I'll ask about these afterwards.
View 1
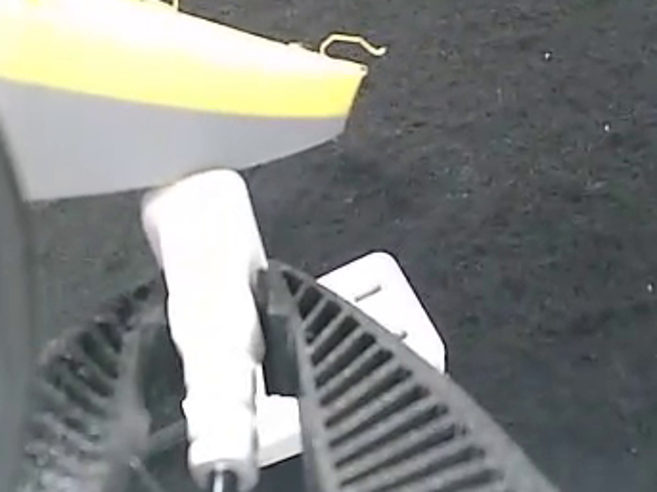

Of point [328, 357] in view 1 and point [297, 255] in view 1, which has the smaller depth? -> point [328, 357] in view 1
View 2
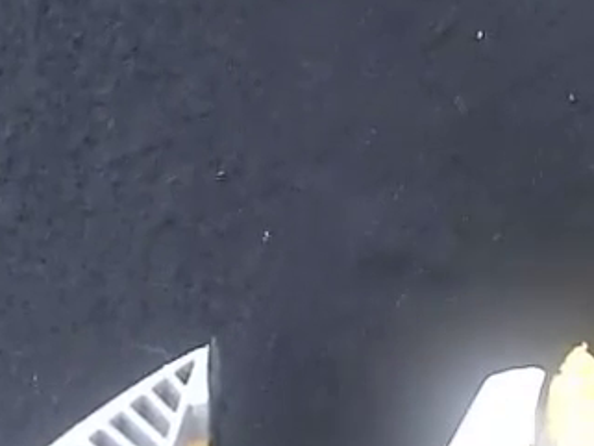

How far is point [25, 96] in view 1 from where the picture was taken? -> 10.3 centimetres
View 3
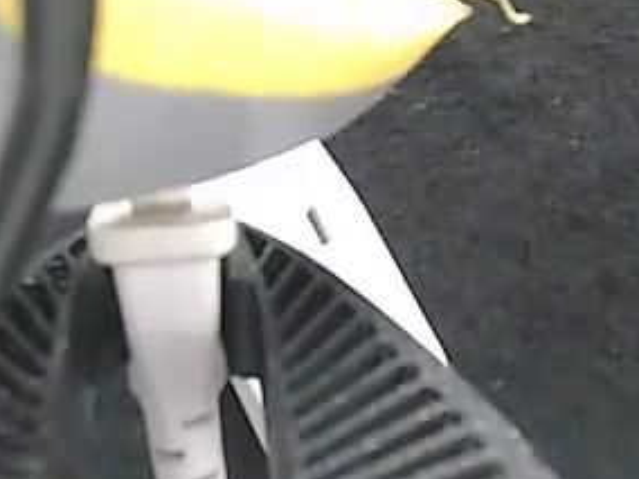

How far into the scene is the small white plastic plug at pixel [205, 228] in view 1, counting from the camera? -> 11.9 centimetres
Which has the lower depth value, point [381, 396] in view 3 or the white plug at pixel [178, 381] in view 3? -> point [381, 396] in view 3
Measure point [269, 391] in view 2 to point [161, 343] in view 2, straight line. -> 2.4 centimetres
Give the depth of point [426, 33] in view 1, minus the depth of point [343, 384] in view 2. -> 7.3 centimetres
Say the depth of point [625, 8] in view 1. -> 25.2 centimetres
